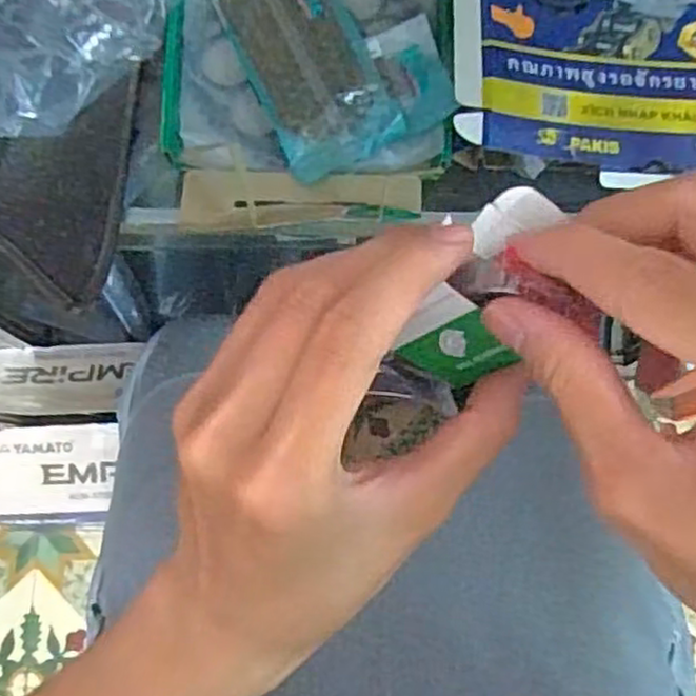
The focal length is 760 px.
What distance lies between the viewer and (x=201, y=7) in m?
0.641

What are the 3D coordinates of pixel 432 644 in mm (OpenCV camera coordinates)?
(52, 184, 463)

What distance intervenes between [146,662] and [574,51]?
528 mm

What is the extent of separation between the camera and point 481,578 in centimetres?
49.6

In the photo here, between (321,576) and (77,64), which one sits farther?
(77,64)

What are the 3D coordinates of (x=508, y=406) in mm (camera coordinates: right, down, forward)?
(52, 19, 246)

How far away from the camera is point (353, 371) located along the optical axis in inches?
7.78

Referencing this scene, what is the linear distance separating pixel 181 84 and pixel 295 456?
20.27 inches

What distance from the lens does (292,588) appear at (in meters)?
0.229

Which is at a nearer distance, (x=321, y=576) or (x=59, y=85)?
(x=321, y=576)

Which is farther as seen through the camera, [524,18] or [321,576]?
[524,18]

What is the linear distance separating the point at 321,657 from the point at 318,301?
31.2 cm

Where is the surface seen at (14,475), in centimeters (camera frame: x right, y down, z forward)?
(-36.1, 13.9, 81.7)

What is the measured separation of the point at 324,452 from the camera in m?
0.199

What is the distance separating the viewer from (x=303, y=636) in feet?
0.810

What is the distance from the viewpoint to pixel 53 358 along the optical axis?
83.7 centimetres

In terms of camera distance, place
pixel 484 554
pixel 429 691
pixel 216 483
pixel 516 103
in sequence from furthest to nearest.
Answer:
1. pixel 516 103
2. pixel 484 554
3. pixel 429 691
4. pixel 216 483

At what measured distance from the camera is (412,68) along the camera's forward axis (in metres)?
0.628

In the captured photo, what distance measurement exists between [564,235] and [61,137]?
516 mm

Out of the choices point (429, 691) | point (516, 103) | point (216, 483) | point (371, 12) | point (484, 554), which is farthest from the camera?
point (371, 12)

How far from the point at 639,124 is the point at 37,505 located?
706 millimetres

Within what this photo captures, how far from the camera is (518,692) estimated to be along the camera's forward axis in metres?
0.443

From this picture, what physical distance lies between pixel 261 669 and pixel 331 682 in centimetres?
21.3
